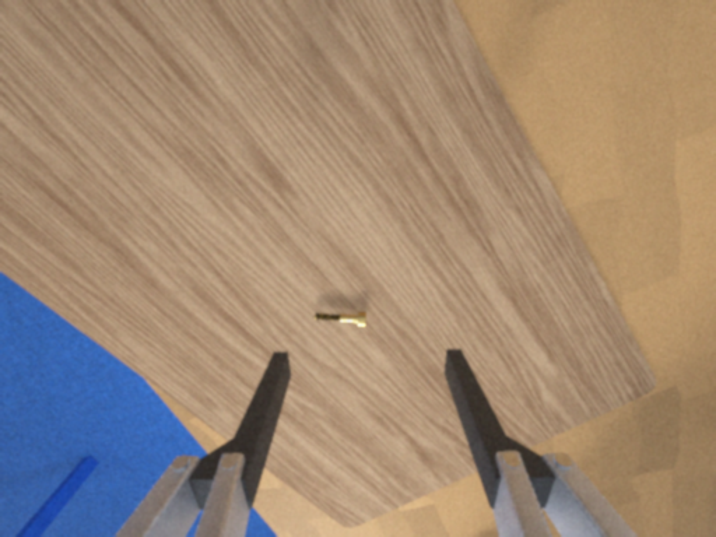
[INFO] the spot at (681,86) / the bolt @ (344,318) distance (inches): 8.3
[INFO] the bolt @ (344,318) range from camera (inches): 7.7
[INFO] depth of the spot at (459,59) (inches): 5.8
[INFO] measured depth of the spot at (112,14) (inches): 5.6
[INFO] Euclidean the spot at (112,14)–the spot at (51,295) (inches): 6.6
